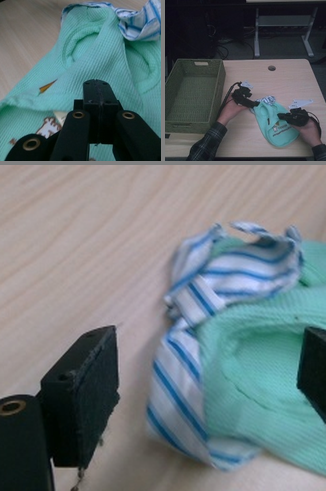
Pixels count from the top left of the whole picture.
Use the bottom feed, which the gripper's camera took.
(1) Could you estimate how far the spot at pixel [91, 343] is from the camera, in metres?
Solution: 0.09 m
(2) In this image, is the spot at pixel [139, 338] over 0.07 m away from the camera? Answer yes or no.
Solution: yes
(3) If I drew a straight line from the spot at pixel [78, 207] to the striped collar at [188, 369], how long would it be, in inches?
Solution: 6 in
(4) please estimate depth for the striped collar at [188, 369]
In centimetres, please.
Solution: 14 cm
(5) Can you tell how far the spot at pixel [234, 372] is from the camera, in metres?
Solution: 0.15 m
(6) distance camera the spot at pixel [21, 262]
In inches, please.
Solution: 7 in
